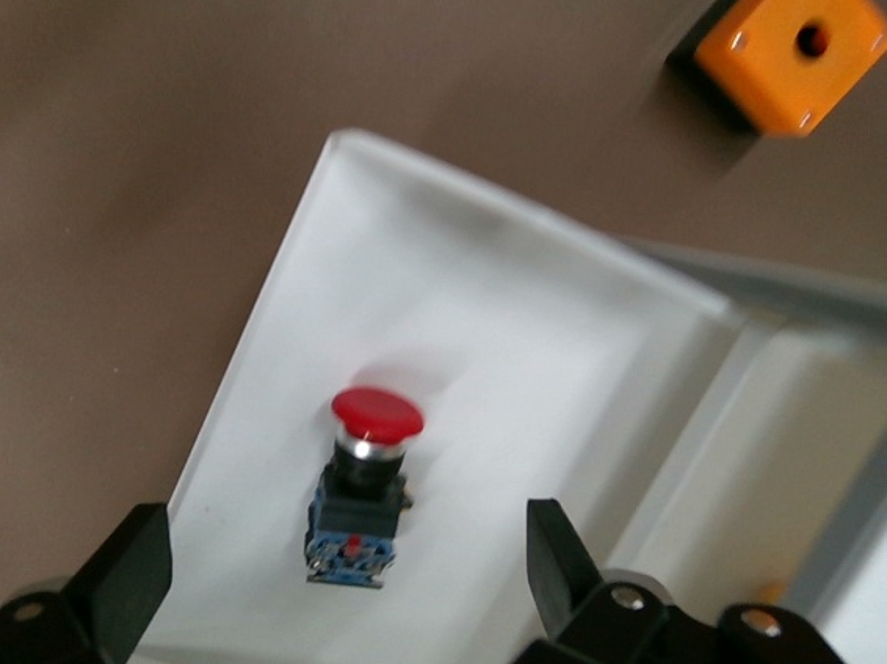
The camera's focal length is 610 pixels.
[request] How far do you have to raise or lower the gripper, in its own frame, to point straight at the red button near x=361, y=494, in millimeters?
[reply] Down by 34mm.
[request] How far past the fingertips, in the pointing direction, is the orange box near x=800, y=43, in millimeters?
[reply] 203mm.
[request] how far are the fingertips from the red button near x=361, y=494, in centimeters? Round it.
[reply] 9cm.
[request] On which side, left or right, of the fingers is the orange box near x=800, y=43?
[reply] Right.
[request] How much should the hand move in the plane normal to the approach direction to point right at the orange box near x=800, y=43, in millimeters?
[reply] Right by 250mm, then up by 180mm.
